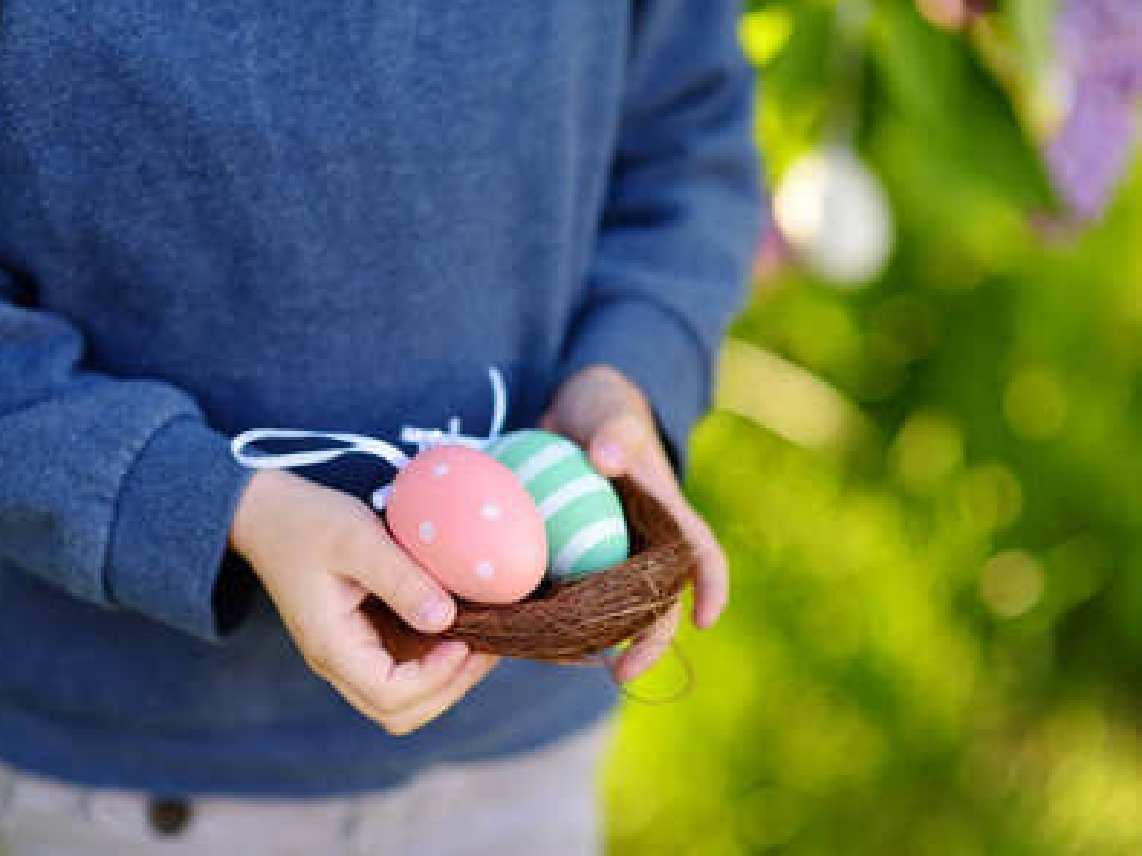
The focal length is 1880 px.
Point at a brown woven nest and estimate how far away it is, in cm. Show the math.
Pixel: (591, 597)
Endpoints: (478, 649), (686, 542)
Apparent size = √((686 − 478)² + (649 − 542)²) = 234 px
Real size ≈ 7.5 cm
Distance from the camera = focal length × real size ÷ apparent size = 1880 × 7.5 ÷ 234 = 60.3 cm
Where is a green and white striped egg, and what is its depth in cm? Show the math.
Pixel: (568, 501)
Endpoints: (521, 432), (608, 565)
Apparent size = √((608 − 521)² + (565 − 432)²) = 159 px
Real size ≈ 5.6 cm
Distance from the camera = focal length × real size ÷ apparent size = 1880 × 5.6 ÷ 159 = 66.2 cm
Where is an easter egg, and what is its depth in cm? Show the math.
Pixel: (469, 524)
Endpoints: (409, 464), (533, 588)
Apparent size = √((533 − 409)² + (588 − 464)²) = 175 px
Real size ≈ 5.9 cm
Distance from the camera = focal length × real size ÷ apparent size = 1880 × 5.9 ÷ 175 = 63.4 cm
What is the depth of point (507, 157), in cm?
72.3
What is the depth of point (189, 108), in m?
0.652
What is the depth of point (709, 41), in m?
0.812
